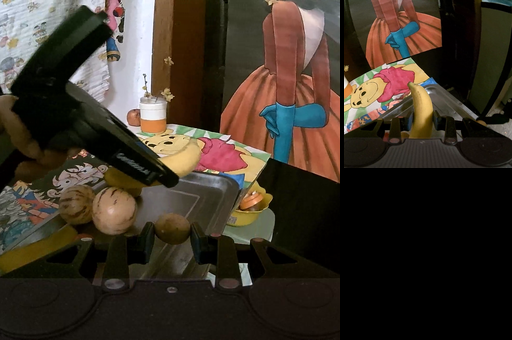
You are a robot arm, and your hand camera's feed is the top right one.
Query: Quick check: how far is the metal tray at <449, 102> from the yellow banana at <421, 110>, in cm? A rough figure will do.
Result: About 10 cm.
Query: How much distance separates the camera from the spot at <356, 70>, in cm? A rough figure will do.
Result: About 51 cm.
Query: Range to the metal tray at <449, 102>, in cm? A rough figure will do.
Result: About 22 cm.
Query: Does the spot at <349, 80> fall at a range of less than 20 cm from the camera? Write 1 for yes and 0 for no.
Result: 0
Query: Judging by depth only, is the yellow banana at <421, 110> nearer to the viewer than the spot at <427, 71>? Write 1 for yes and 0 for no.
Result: 1
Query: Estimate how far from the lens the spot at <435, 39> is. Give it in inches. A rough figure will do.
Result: About 28 in.
